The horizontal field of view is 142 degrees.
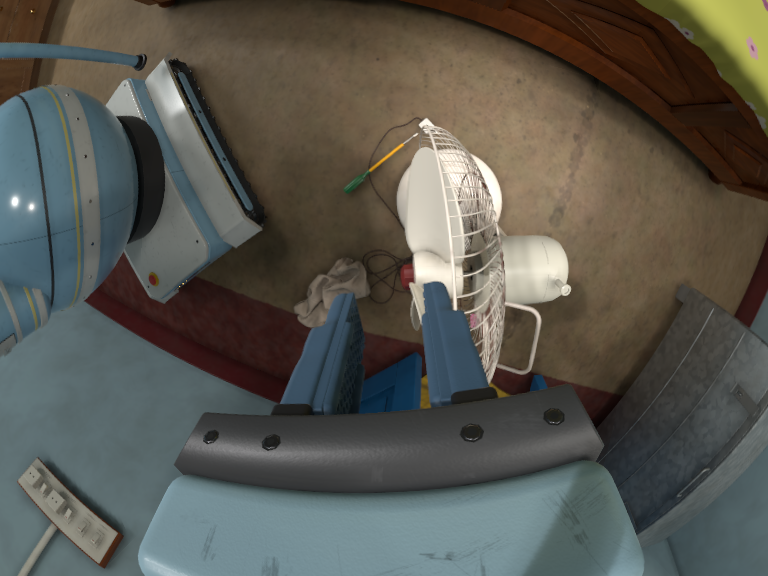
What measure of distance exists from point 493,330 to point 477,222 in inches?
6.41

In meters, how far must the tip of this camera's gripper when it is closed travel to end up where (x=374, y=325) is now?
0.83

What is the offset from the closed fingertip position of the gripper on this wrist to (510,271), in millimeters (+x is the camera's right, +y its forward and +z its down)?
(169, 248, -35)

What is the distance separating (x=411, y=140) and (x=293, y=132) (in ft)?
1.07

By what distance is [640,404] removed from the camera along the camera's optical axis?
80.5cm

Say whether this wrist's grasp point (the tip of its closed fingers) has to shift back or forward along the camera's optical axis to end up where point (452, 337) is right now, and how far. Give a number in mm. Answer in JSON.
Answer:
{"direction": "back", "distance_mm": 52}

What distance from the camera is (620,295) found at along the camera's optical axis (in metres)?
0.83

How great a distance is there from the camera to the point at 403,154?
760 mm

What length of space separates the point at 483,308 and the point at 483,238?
0.338ft

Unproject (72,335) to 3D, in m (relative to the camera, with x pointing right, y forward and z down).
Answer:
(-1.311, 0.823, 0.200)

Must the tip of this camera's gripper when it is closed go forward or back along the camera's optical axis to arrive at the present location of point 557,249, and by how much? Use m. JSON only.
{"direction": "forward", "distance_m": 0.249}

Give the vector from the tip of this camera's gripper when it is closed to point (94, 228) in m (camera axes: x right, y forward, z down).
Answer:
(-0.546, 0.241, -0.123)

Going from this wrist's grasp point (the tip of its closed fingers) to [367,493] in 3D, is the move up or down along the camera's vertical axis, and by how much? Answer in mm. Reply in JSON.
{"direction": "down", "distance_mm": 26}

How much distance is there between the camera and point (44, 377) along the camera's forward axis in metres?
0.60

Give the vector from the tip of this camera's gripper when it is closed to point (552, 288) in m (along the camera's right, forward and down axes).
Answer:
(0.242, 0.254, -0.011)

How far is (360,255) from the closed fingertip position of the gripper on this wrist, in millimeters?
745

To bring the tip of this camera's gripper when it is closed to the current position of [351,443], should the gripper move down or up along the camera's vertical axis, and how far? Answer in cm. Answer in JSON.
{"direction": "down", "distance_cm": 2.0}

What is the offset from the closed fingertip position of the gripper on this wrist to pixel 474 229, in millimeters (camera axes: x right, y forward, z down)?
(139, 318, -105)

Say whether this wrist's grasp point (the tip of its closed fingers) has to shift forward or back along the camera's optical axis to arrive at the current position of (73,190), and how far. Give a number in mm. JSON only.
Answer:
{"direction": "forward", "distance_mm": 170}

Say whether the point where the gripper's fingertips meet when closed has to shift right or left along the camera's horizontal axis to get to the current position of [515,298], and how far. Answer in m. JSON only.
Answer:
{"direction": "right", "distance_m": 0.185}
